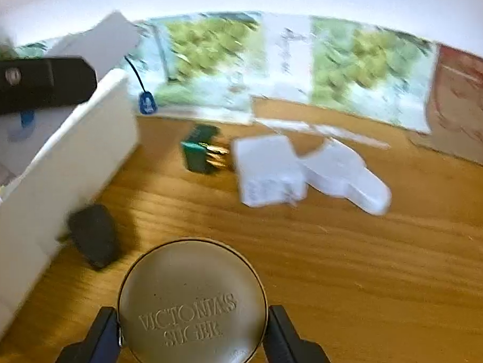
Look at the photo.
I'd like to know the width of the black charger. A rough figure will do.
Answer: 0.04 metres
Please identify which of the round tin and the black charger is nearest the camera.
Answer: The round tin
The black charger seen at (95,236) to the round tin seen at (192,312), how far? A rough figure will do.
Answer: 0.17 metres
